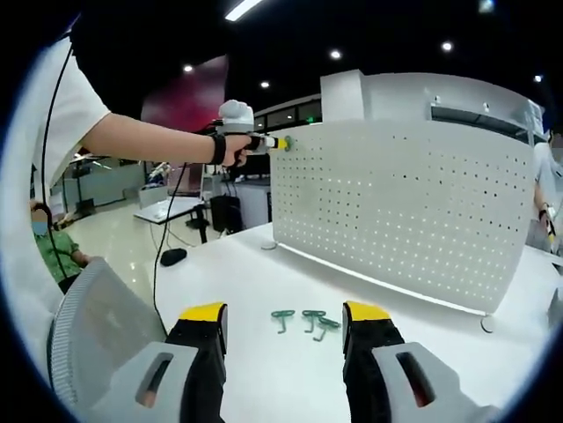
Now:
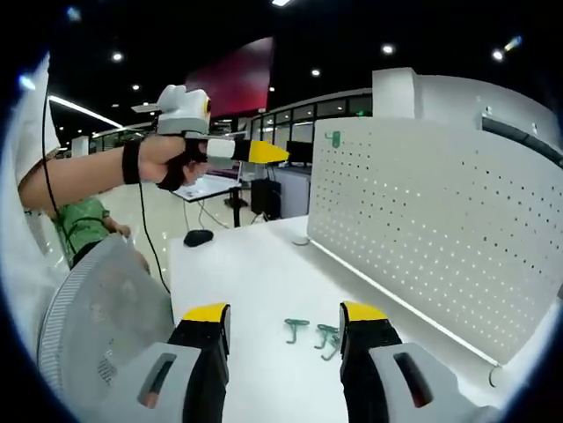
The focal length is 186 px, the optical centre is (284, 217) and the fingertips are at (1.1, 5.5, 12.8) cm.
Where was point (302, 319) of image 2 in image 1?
[288, 310]
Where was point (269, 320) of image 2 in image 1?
[257, 316]
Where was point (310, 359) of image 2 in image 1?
[302, 344]
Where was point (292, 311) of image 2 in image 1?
[277, 304]
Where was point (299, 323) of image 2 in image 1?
[286, 314]
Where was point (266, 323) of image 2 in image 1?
[255, 320]
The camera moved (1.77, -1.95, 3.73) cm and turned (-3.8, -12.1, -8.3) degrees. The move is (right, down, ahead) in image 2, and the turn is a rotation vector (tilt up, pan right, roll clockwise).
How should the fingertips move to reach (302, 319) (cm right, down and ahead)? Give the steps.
Match in image 1: (288, 310)
Lens distortion: too large to triangulate
Depth ≈ 29.9 cm
Right of the camera ≈ 3.3 cm
Down from the camera ≈ 18.4 cm
From the fingertips = (right, down, depth) - fingertips = (3.3, 18.4, 29.9) - (1.1, 5.5, 12.8) = (2.2, 12.9, 17.1) cm
Between the fingers? no
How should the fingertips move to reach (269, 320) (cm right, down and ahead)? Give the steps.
Match in image 1: (257, 316)
Lens distortion: noticeable, but triangulation still works here
Corrected for the turn = (257, 316) rotated by (3.8, 12.1, 8.3) degrees = (284, 297)
Shift in y = 297 - 320 = -23 px
Pixels from centre = 297 - 217 = 80 px
Depth = (focal length * move down - pixels from centre * move ahead) / shift = (186 * (-1.95) - 80 * 3.73) / (-23) = (-362.7 - 298.4) / (-23) = -661.1 / (-23) = 28.7 cm
Right of the camera ≈ -2.6 cm
Down from the camera ≈ 17.7 cm
From the fingertips = (right, down, depth) - fingertips = (-2.6, 17.7, 28.7) - (1.1, 5.5, 12.8) = (-3.7, 12.2, 15.9) cm
Between the fingers? no
